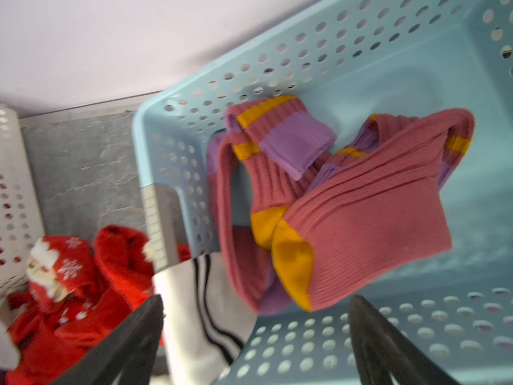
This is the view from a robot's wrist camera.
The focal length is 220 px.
The lateral move that lines the hand up with the white basket seen at x=0, y=227 is 0.34 metres to the left.
The gripper's remaining advance to be level with the white basket seen at x=0, y=227 is 0.17 metres.
